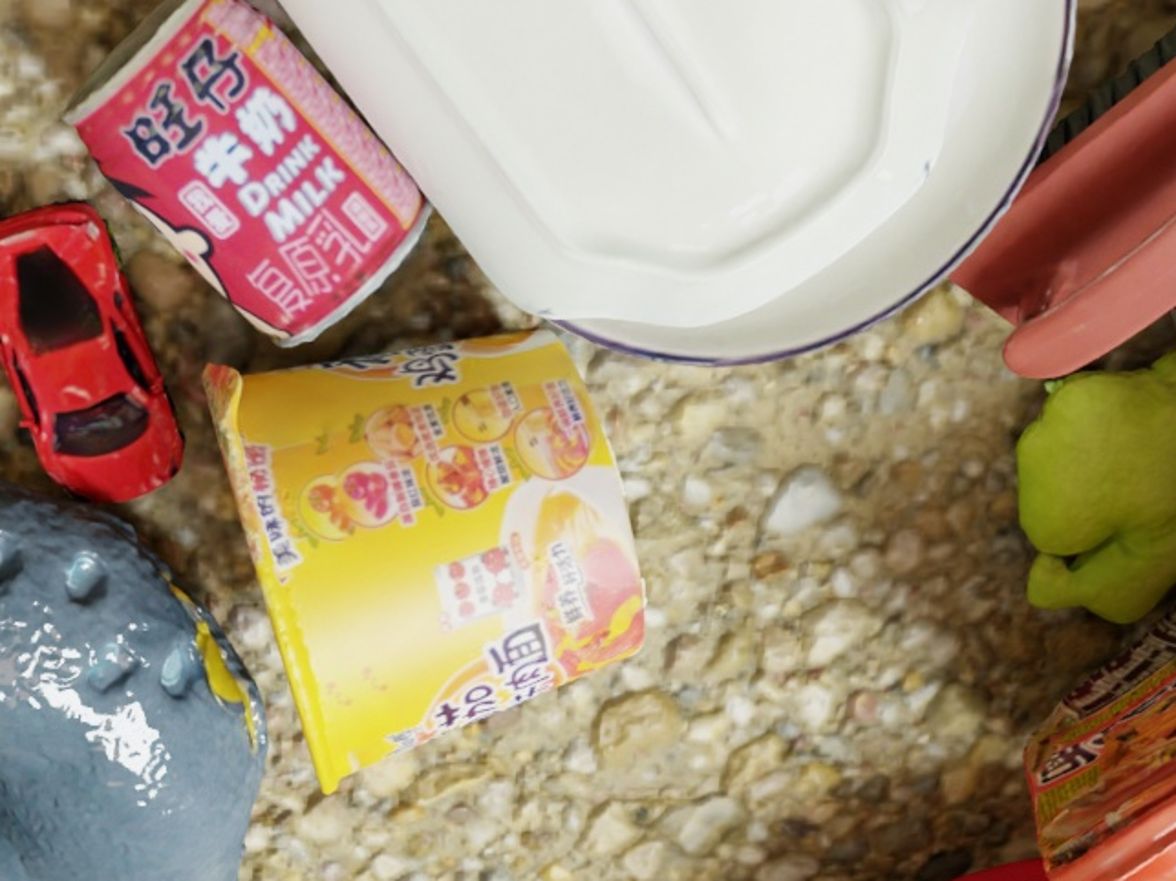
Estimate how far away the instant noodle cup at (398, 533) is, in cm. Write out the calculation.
Edge pixels: (207, 368), (334, 792)
True span: about 13.9 cm
Apparent span = sqrt((334 - 207)^2 + (792 - 368)^2) = 443 px
Focal length: about 1680 px
Distance from the camera = focal length * true span / apparent span = 1680 * 13.9 / 443 = 52.7 cm
